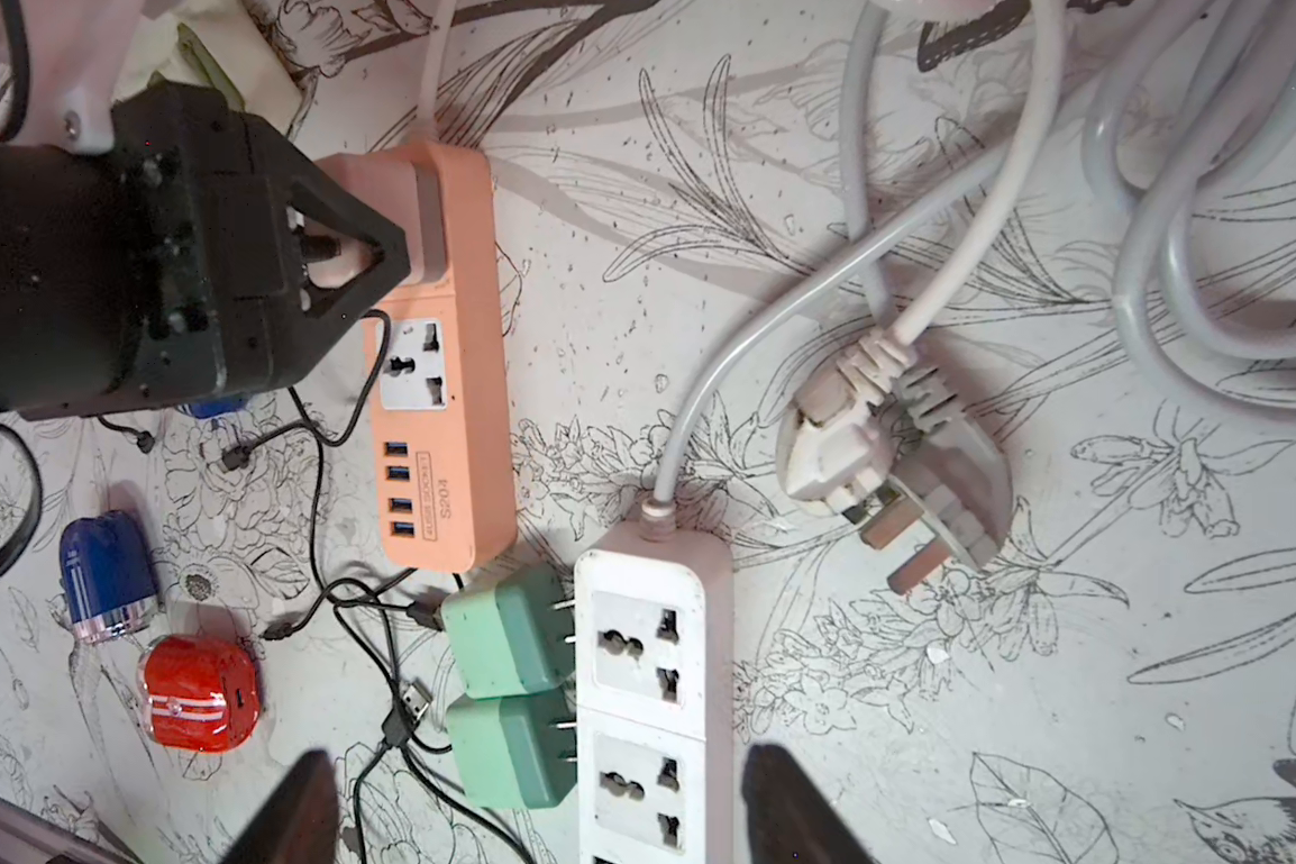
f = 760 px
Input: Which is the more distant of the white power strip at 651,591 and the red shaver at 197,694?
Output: The red shaver.
